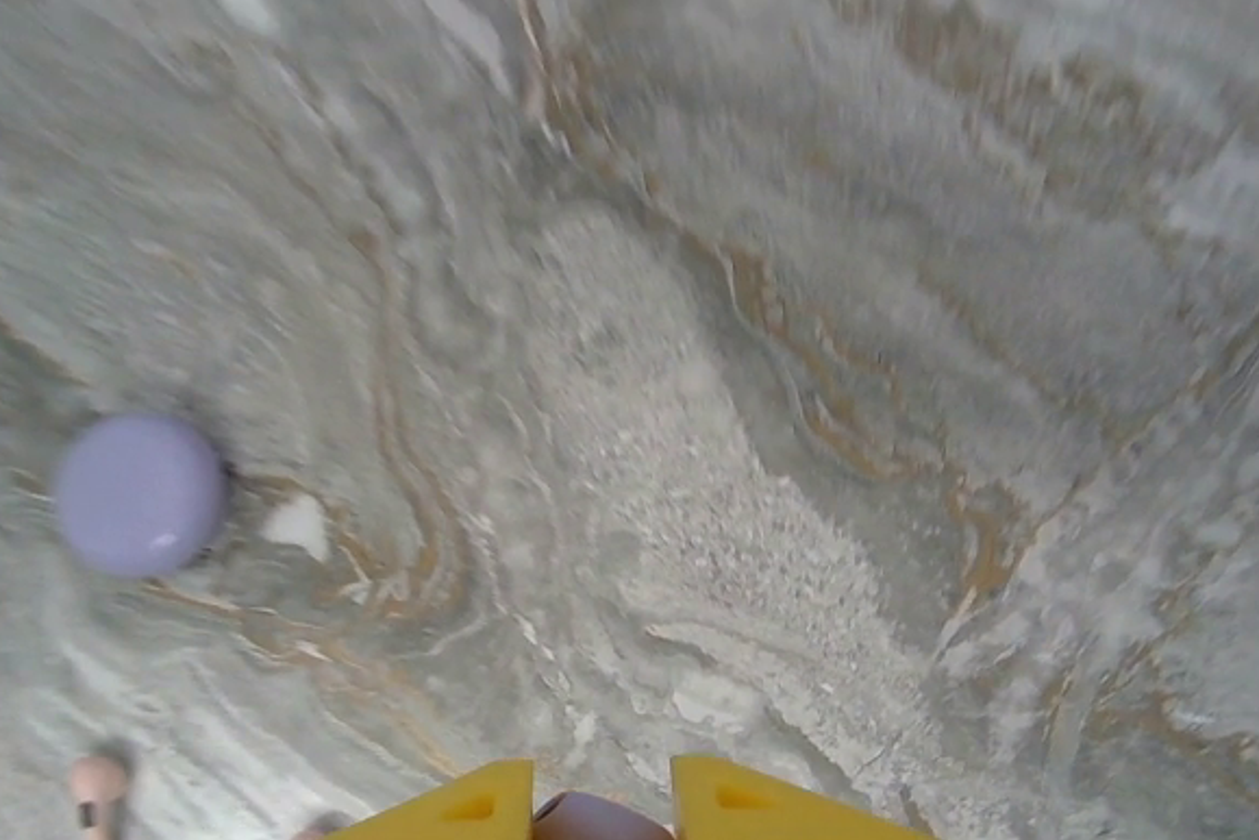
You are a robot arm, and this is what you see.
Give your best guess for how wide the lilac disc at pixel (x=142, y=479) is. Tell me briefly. About 4.9 centimeters across.
